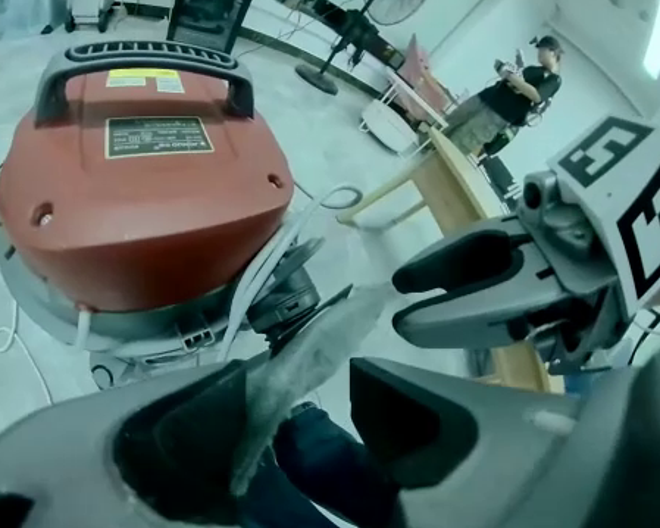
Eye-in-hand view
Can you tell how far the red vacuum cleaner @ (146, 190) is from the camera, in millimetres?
75 mm
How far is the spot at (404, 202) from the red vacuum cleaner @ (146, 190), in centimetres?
142.3 cm
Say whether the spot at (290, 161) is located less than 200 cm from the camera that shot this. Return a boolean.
true
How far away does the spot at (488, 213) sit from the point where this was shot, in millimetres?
496 mm
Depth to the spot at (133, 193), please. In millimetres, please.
70 mm
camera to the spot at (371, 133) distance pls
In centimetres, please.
160.4 cm
